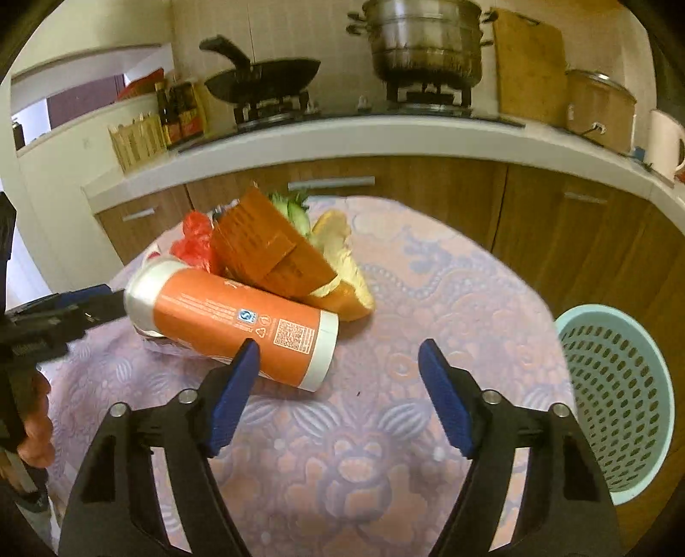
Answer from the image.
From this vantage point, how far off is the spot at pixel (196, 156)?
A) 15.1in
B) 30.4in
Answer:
A) 15.1in
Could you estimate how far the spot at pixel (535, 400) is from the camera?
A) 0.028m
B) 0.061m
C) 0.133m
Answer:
C) 0.133m
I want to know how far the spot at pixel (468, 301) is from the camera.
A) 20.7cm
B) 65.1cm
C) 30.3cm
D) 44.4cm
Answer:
A) 20.7cm
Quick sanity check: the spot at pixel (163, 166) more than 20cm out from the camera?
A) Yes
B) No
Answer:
A) Yes
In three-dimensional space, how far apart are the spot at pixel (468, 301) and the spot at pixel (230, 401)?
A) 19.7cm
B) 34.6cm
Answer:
A) 19.7cm
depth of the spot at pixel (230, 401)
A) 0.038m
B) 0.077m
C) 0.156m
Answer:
B) 0.077m
